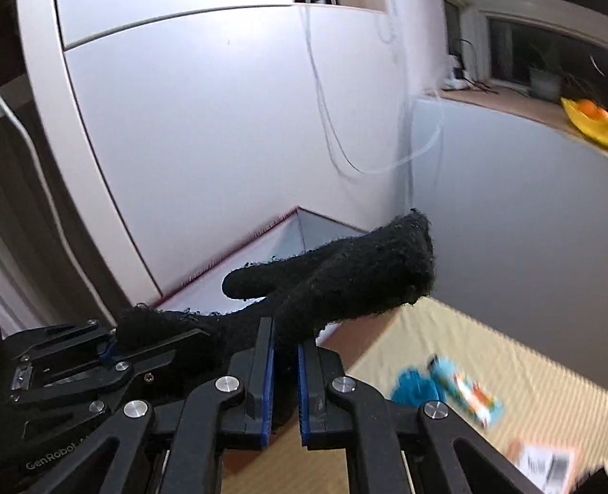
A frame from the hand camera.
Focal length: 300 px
<question>Tell me if the point at 398,143 is beyond 91 centimetres from the camera.</question>
<answer>no</answer>
<question>What depth does the camera see the point at 520,363 at, in cm?</question>
<answer>27.5</answer>
<question>What distance separates the point at 227,37 from the camera, in cm?</question>
<answer>27.9</answer>
<question>Range to the point at 422,90, in cm?</question>
<answer>61.1</answer>
<question>Is the point at 64,309 at a shallower depth than the point at 328,408?</question>
<answer>no</answer>
<question>Let me know whether the point at 421,102 is farther from the camera than 89 centimetres.</question>
<answer>no</answer>
<question>How long would a straight line from the point at 328,408 to the point at 64,309 be, in cm?</question>
<answer>48.1</answer>
<question>How far is it from the point at 422,90 over to the point at 421,102, in cm?</question>
<answer>7.6</answer>
